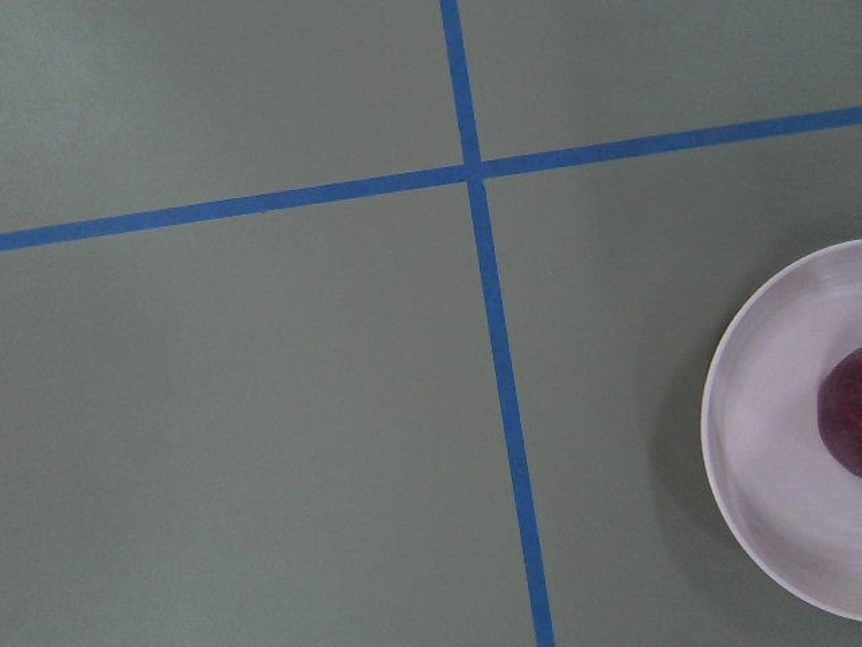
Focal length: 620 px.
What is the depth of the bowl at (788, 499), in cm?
31.8
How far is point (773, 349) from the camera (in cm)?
34.2
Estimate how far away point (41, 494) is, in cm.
35.1
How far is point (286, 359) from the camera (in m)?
0.352
